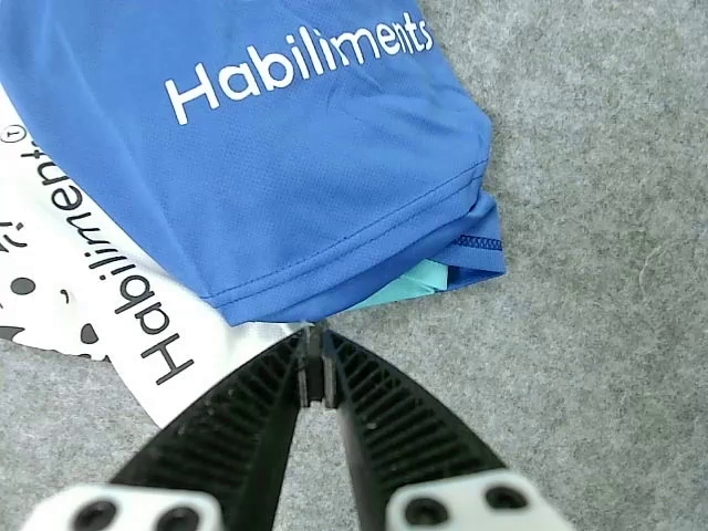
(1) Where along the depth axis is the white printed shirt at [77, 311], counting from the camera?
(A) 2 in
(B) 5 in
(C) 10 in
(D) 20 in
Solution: (C) 10 in
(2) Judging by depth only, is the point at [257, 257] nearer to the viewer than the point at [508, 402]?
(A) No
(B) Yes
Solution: (B) Yes
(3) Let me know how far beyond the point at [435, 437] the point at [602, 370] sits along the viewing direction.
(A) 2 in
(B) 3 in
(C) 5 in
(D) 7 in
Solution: (D) 7 in
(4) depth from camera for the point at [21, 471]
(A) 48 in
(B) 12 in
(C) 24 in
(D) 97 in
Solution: (B) 12 in
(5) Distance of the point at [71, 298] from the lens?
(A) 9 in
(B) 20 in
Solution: (A) 9 in
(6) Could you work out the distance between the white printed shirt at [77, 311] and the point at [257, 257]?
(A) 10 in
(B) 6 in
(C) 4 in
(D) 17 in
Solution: (C) 4 in
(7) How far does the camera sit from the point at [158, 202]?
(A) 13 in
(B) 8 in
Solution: (B) 8 in
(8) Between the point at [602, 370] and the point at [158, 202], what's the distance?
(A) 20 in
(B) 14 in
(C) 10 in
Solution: (C) 10 in
